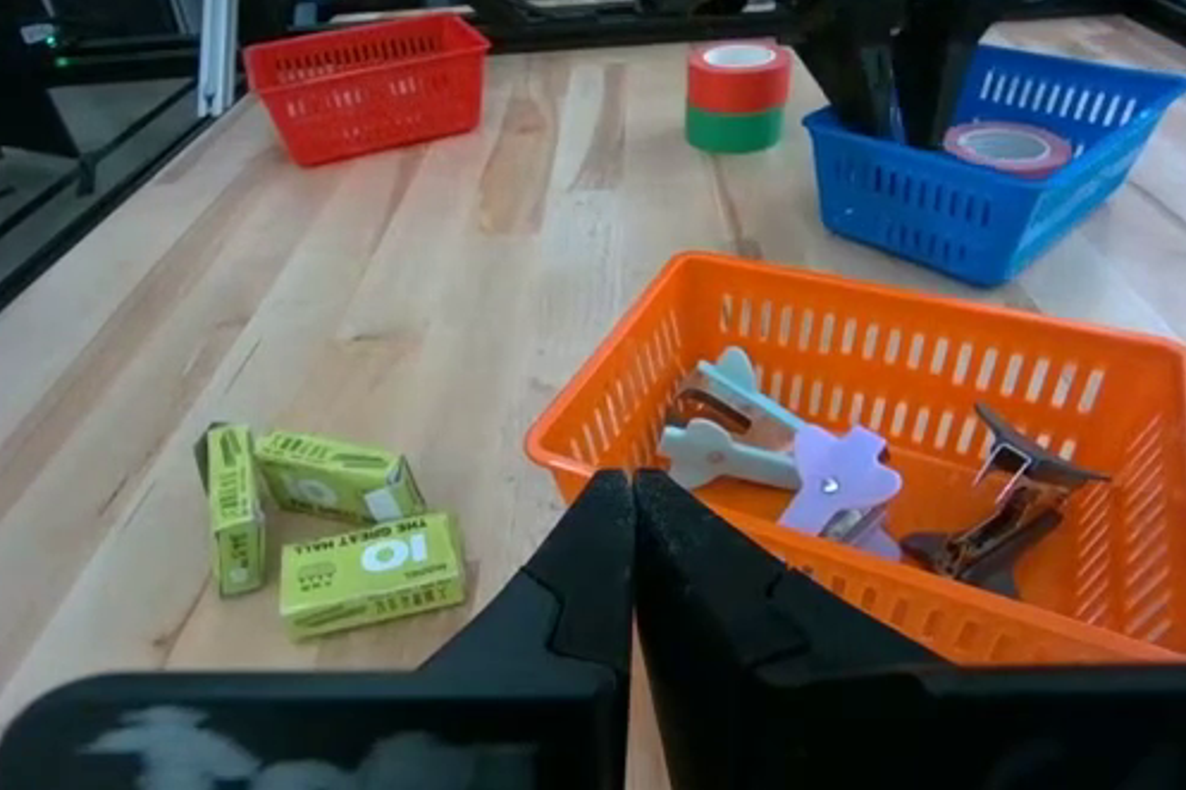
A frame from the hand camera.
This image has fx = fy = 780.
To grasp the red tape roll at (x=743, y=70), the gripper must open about 2.3 in.
